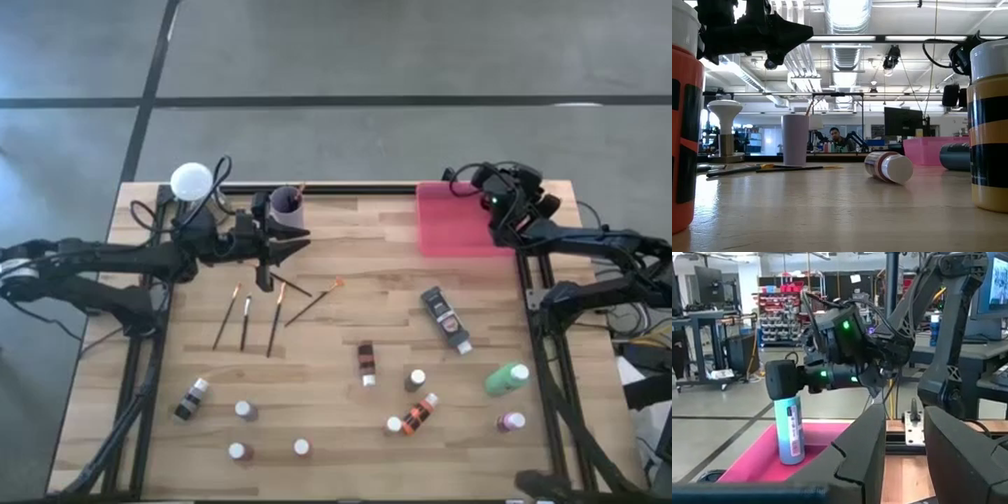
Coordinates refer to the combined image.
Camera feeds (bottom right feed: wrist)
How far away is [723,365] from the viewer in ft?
14.14

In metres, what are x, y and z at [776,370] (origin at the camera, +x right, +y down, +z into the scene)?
(-0.095, -0.012, 0.497)

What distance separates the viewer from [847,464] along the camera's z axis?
0.07 m

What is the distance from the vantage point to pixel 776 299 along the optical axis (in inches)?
214.88

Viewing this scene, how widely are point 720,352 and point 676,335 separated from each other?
52.7cm

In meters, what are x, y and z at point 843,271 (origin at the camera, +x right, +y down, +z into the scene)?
(0.075, -1.800, 5.296)

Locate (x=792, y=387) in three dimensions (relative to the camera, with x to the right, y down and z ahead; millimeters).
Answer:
(-75, 15, 519)

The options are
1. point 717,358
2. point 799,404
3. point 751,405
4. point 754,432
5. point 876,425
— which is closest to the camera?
point 876,425

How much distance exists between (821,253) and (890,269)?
14.568 ft

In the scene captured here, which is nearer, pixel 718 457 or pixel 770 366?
pixel 770 366

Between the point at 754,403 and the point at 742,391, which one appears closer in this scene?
the point at 754,403

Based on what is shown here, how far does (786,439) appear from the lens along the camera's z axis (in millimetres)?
622

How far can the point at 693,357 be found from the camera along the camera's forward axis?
4.17m

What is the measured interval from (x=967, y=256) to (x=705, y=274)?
3.66m

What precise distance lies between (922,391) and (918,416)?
0.15 metres

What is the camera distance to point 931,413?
0.10 m

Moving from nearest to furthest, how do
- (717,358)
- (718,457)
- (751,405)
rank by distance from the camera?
(718,457)
(751,405)
(717,358)

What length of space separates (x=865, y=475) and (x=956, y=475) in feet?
0.09

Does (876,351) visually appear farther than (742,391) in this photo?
No

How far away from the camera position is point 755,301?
550.1 centimetres

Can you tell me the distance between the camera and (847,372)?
1.630ft

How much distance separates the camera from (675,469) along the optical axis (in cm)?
230.0

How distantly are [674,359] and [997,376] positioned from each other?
157.25 inches
